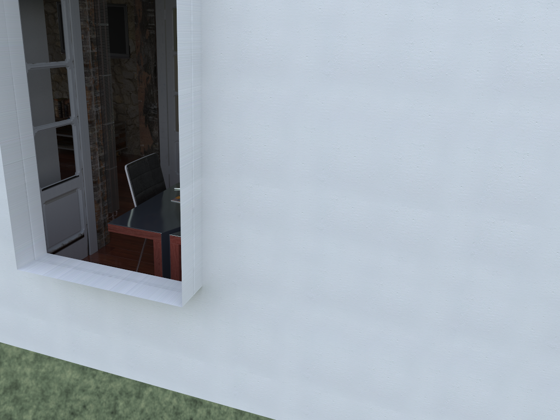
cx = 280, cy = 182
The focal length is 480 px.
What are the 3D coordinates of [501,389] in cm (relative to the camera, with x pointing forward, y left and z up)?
(210, -96, -90)

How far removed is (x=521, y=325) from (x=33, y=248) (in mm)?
2394

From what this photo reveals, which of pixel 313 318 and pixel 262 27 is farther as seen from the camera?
pixel 313 318

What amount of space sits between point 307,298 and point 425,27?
1275mm

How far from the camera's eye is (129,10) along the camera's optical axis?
21.7 feet

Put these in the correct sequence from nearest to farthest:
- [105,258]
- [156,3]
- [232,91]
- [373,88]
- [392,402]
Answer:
[373,88] < [232,91] < [392,402] < [105,258] < [156,3]

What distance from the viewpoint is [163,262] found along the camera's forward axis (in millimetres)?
3134

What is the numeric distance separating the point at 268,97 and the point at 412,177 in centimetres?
68

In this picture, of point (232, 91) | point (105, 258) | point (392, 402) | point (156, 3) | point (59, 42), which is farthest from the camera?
point (59, 42)

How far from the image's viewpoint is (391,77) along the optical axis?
187 cm

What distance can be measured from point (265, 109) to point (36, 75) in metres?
2.57

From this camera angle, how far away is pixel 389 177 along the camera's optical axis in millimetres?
1983

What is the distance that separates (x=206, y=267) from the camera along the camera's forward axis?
238 centimetres

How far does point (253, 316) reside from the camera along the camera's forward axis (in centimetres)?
238

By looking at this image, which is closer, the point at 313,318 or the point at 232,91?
the point at 232,91

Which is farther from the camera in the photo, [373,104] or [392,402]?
[392,402]

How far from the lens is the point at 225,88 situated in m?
2.09

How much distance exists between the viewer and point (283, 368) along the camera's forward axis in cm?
242

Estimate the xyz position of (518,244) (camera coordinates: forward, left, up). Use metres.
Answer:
(1.90, -0.94, -0.24)

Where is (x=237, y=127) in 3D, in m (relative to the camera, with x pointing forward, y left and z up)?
(2.12, 0.19, 0.24)

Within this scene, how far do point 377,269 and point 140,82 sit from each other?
13.8 feet

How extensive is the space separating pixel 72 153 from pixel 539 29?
6.73 m

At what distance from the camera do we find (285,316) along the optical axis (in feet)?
7.63
